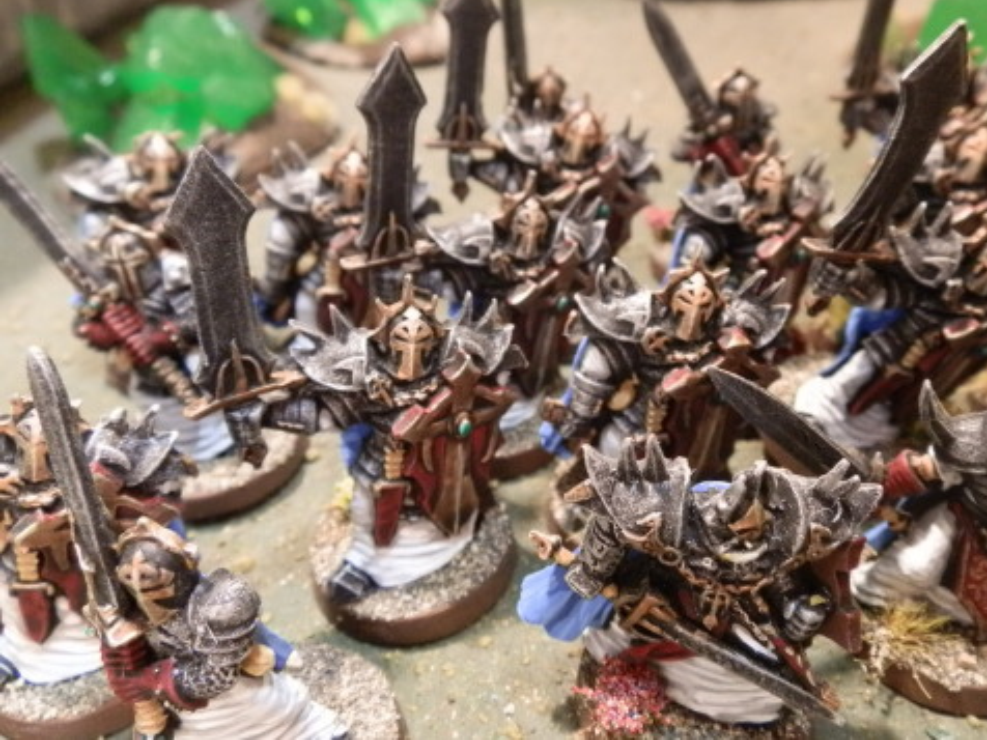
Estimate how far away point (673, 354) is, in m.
0.108
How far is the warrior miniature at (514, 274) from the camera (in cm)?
14.0
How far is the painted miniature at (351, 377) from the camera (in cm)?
11.3
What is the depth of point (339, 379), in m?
0.097
